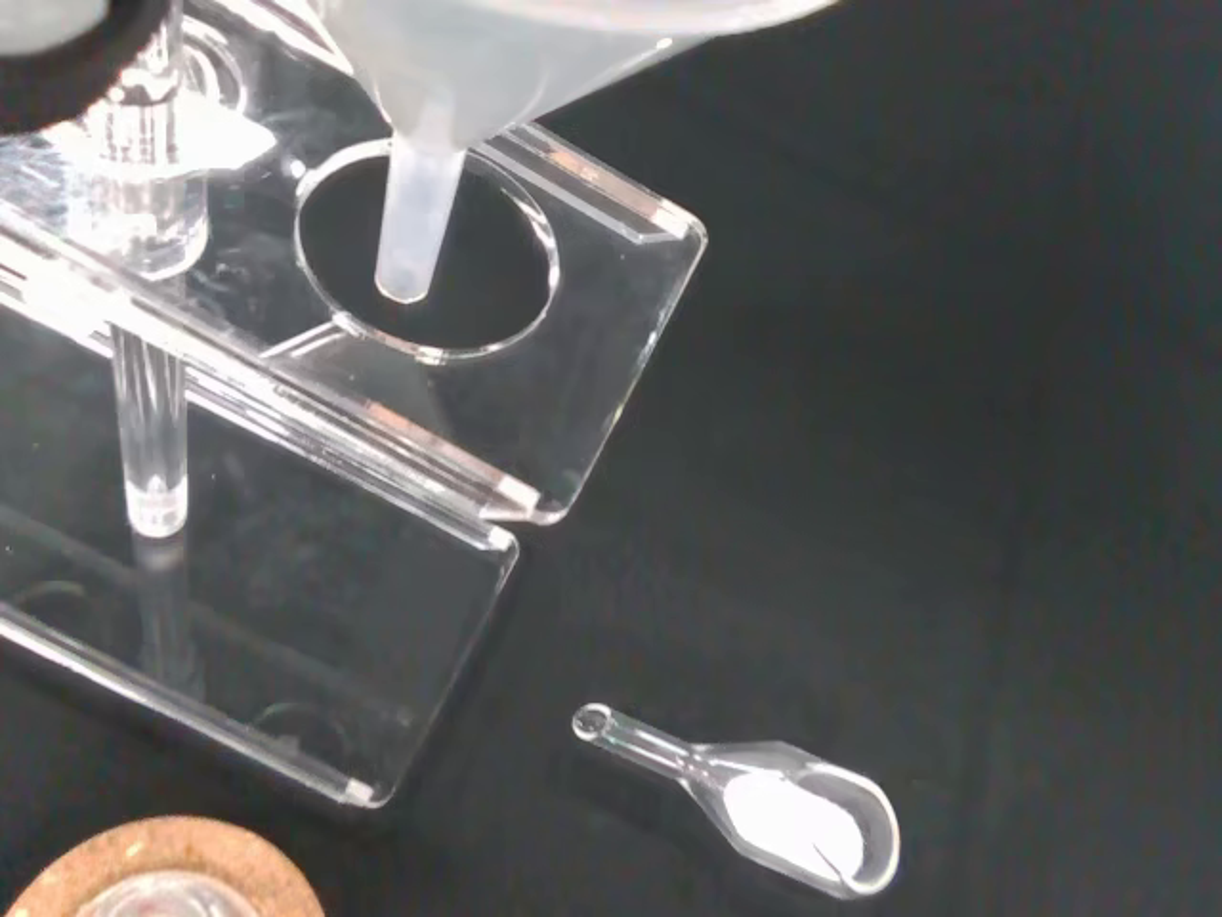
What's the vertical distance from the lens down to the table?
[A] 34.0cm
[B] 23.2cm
A
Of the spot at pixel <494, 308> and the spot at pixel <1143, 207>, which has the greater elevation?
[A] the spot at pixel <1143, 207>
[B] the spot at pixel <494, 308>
B
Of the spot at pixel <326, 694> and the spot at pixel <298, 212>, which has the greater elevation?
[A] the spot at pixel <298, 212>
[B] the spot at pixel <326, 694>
A
